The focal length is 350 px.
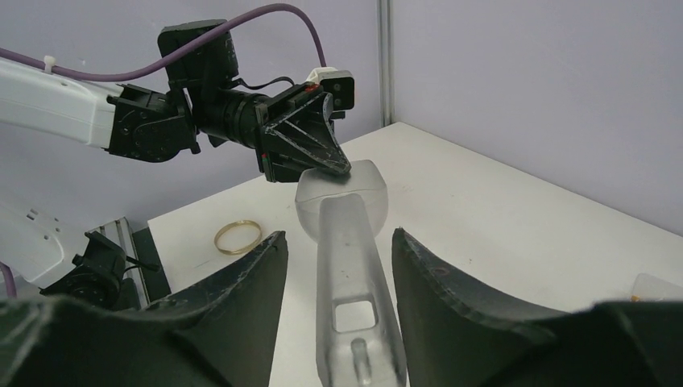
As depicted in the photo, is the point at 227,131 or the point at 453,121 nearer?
the point at 227,131

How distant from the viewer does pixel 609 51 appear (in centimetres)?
52.2

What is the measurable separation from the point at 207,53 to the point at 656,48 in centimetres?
58.7

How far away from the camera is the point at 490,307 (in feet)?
0.228

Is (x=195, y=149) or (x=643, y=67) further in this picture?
(x=643, y=67)

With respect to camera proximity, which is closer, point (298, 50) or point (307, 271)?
point (307, 271)

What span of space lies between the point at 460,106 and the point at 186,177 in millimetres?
651

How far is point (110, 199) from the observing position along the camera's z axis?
2.367 ft

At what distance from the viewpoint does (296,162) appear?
12.46 inches

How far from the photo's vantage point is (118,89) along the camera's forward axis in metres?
0.353

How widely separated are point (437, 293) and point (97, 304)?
0.493 m

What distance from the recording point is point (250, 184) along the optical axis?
0.810 meters

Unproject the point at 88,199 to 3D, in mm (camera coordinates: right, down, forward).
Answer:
(-513, 6, 698)

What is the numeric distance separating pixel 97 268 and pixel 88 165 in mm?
345

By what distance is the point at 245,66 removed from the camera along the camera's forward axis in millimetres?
751

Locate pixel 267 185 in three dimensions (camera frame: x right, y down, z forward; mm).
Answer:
(-172, -26, 802)

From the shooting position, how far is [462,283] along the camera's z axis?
0.089 metres
